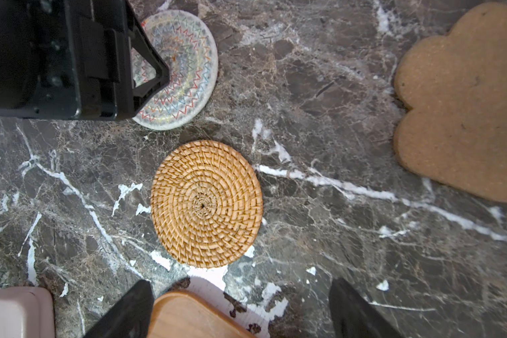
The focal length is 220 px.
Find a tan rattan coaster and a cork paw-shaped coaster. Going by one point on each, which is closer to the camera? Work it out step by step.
Tan rattan coaster: at (206, 198), depth ≈ 20.1 cm
Cork paw-shaped coaster: at (477, 79), depth ≈ 15.6 cm
Depths: 15.6 < 20.1
Closer to the camera: cork paw-shaped coaster
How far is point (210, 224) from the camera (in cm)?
19.9
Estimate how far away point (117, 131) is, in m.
0.229
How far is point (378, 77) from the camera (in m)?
0.176
